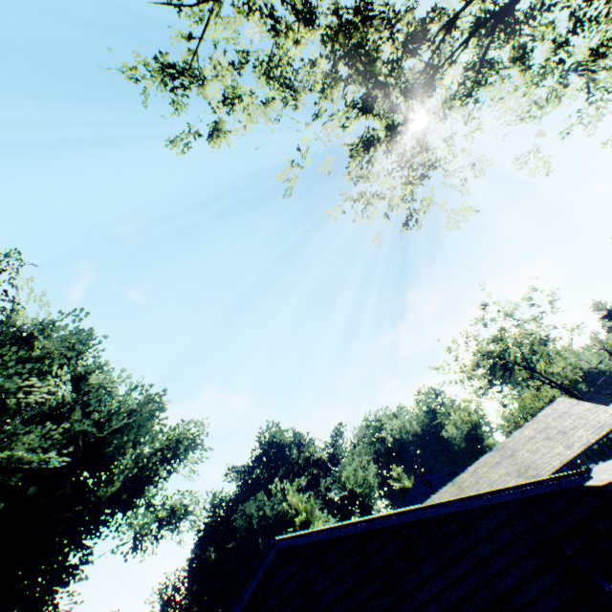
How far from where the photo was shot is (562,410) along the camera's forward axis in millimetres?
16453

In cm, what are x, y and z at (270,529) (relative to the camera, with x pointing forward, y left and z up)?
(3697, 433, -2698)

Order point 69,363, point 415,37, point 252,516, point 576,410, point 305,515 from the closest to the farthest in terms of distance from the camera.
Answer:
1. point 415,37
2. point 576,410
3. point 69,363
4. point 305,515
5. point 252,516

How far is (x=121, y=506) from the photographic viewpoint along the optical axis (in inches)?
1019

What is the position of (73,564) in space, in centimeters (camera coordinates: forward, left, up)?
(2562, 1950, -2166)

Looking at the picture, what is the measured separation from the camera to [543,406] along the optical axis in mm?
75812

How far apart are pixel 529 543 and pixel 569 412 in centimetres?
1386

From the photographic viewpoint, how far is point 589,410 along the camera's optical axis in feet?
48.0

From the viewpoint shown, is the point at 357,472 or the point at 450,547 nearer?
the point at 450,547

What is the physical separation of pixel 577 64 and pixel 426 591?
13752 millimetres

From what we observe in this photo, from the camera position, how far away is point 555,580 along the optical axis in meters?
5.35

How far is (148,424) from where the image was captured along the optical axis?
1261 inches

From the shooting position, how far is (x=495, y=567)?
578 centimetres

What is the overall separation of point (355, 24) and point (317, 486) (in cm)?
5019

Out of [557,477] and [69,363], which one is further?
[69,363]

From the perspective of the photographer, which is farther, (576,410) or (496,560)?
(576,410)

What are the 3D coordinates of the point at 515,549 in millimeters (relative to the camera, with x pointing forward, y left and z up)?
(5750, -3944, -4573)

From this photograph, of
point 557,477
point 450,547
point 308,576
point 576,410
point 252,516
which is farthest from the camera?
point 252,516

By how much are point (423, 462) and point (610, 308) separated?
60.6m

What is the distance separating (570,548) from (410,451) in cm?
8465

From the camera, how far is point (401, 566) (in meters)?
6.50

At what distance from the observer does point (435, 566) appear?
6.22 metres

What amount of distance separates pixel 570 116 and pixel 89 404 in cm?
3442
